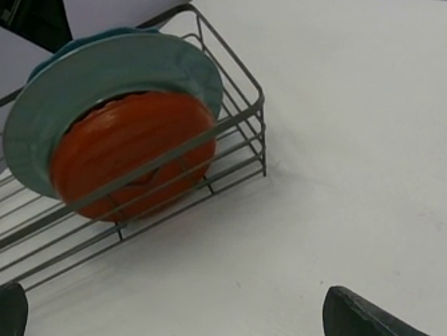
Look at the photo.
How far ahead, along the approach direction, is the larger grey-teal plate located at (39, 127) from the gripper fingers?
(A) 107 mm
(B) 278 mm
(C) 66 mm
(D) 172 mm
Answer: (B) 278 mm
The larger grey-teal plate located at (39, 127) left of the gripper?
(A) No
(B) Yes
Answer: (B) Yes
